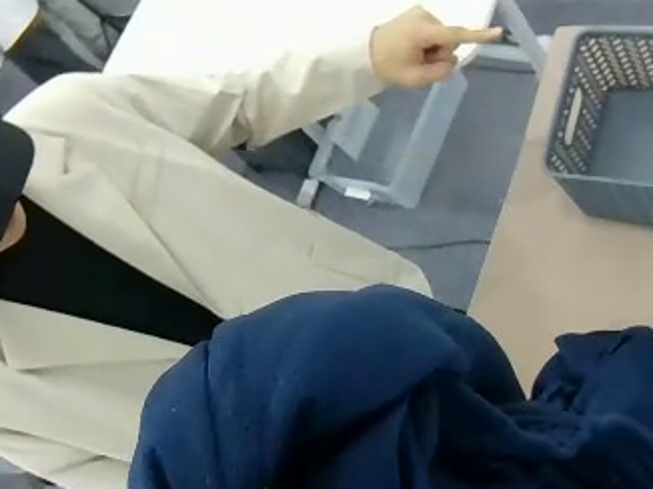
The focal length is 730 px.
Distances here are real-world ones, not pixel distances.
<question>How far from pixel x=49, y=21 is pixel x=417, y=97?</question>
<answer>Roughly 76.8 inches in a straight line.</answer>
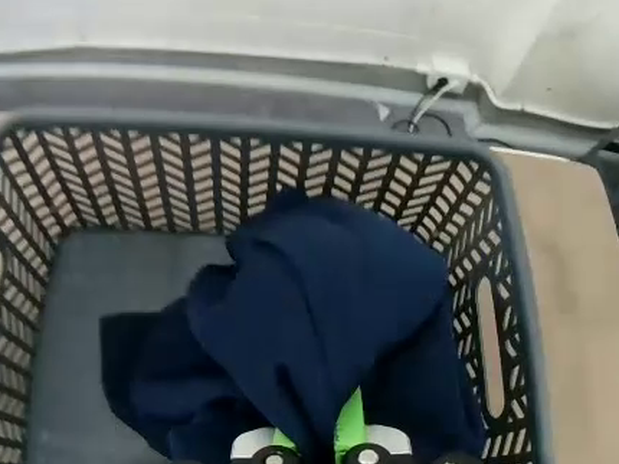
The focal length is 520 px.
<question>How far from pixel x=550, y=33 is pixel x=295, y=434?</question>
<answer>Roughly 60.6 inches in a straight line.</answer>
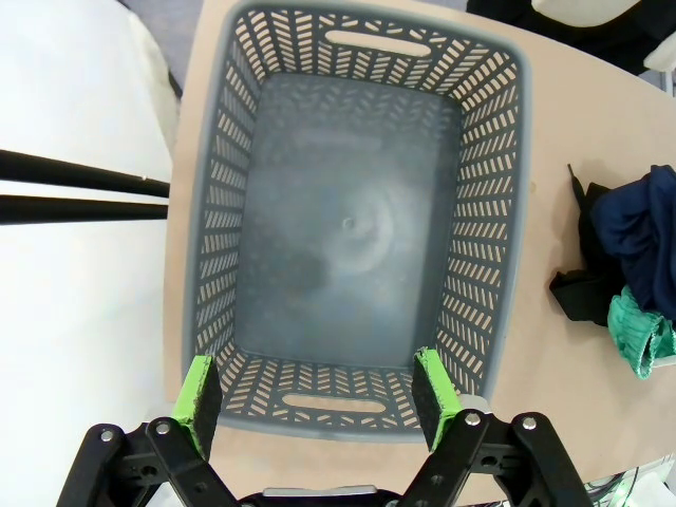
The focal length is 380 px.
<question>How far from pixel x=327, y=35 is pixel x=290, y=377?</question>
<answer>Roughly 11.7 inches in a straight line.</answer>
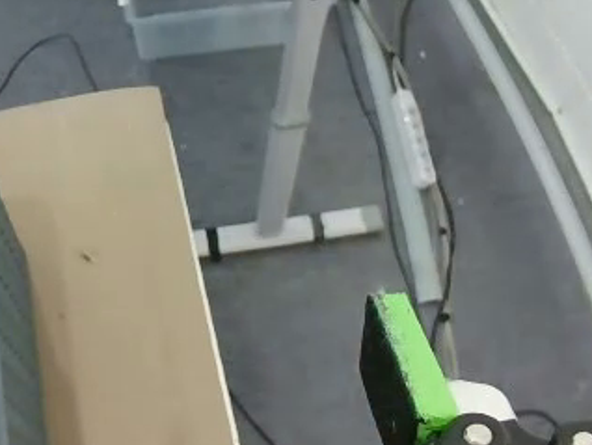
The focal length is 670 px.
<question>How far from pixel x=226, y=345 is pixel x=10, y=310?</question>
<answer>Roughly 39.8 inches in a straight line.</answer>
